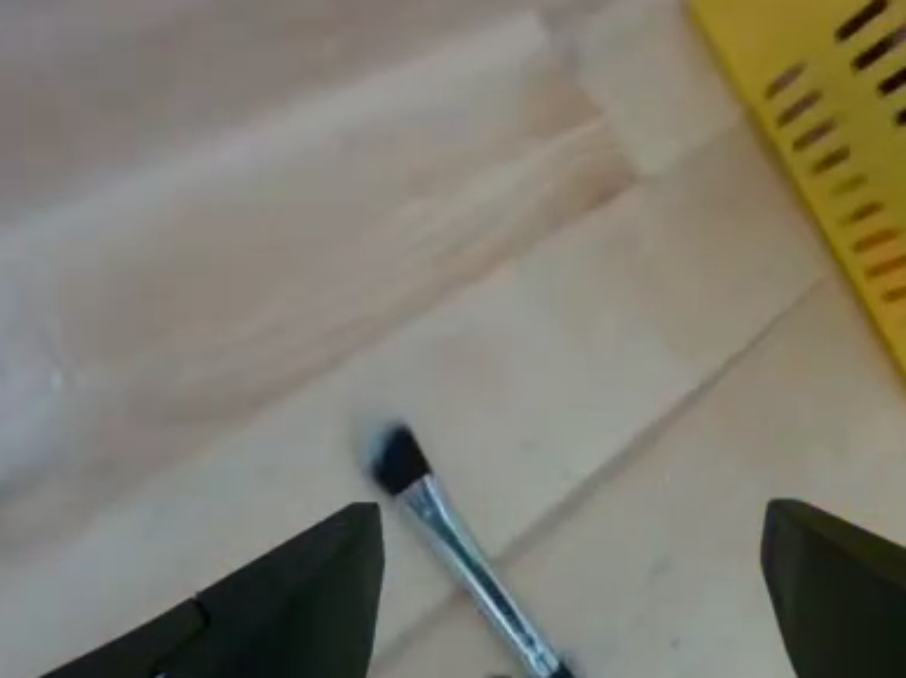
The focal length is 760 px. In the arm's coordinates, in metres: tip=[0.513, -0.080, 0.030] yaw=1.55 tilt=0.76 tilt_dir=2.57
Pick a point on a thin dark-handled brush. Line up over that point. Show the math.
Thin dark-handled brush: at (494, 608)
Spot straight below the gripper: (481, 559)
Offset right in the image ≈ 0.002 m
Offset up in the image ≈ -0.008 m
Image right, in the arm's axes = (cos(yaw), sin(yaw)) = (cos(1.55), sin(1.55)) = (0.021, 1.000)
Image up, in the arm's axes = (-sin(yaw), cos(yaw)) = (-1.000, 0.021)
Move = offset right × image right + offset up × image up = 0.002 × (0.021, 1.000) + (-0.008) × (-1.000, 0.021) = (0.008, 0.002) m
Target = tip + move = (0.513, -0.080) + (0.008, 0.002) = (0.521, -0.078) m
Distance to move = √(0.008² + 0.002²) = 0.008 m
Lined up to begin with (within 0.02 m)? 0.008 < 0.02, so yes
